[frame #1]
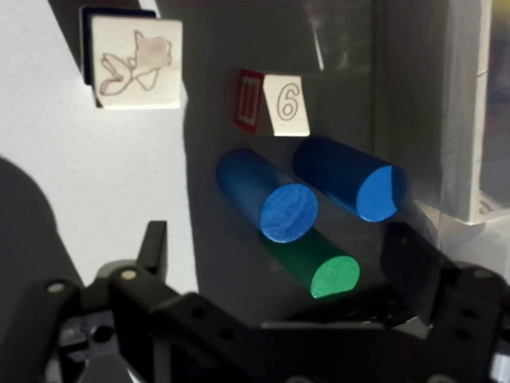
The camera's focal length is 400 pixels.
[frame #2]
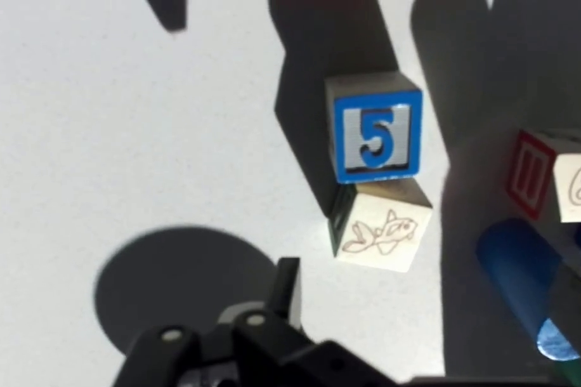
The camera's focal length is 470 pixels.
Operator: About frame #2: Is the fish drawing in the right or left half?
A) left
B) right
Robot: B
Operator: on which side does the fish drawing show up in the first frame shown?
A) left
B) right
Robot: A
